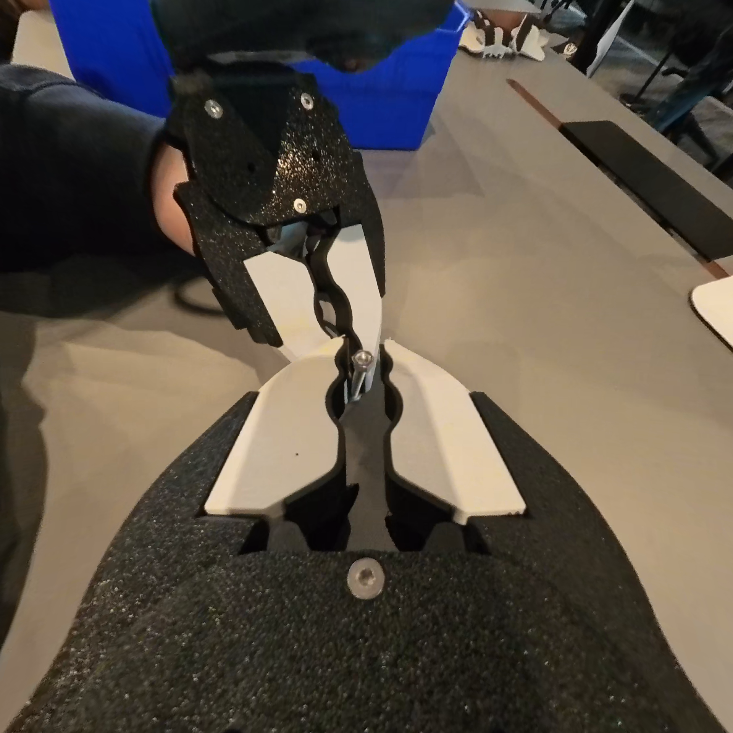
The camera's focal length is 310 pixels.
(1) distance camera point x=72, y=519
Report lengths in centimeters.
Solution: 14.1 centimeters.
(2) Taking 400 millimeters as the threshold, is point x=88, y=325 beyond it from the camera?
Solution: No.
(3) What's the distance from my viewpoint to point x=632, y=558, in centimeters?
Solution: 16.9 centimeters.
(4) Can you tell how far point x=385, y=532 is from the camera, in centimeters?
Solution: 15.8 centimeters.
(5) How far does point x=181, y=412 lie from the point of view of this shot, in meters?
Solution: 0.171 meters.
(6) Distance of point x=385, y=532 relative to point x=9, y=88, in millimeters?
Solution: 271 millimeters.
